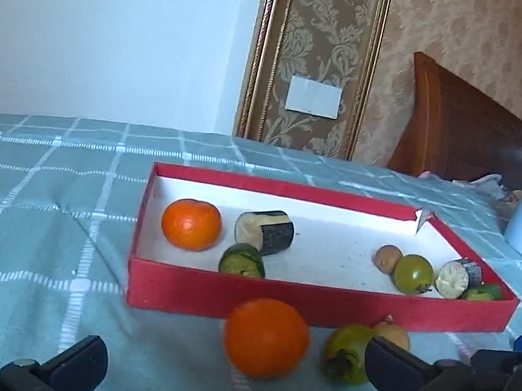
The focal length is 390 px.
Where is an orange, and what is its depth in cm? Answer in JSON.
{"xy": [266, 334], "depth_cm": 17.9}
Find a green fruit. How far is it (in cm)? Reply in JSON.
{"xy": [411, 273], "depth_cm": 29.6}
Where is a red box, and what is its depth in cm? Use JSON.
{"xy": [342, 228], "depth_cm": 40.1}
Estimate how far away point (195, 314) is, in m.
0.23
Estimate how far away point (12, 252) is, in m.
0.24
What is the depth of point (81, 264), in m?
0.25
